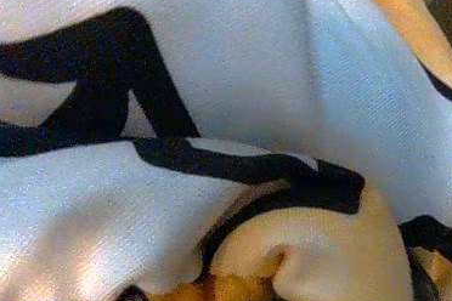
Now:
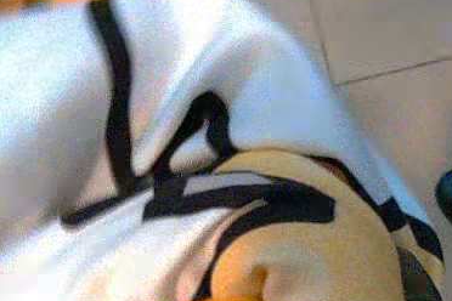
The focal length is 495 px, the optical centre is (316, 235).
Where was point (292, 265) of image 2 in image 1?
moved
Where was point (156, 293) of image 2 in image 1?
moved
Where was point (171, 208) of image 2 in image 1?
on the gripper
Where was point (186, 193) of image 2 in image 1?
on the gripper
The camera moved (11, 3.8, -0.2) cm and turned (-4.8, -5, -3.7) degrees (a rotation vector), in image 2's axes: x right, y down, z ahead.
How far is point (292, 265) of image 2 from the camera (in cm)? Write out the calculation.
In image 1: it moved, so can't triangulate
Depth by eye ≈ 6.1 cm
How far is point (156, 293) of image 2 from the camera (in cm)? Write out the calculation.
In image 1: it moved, so can't triangulate
Depth by eye ≈ 7.6 cm
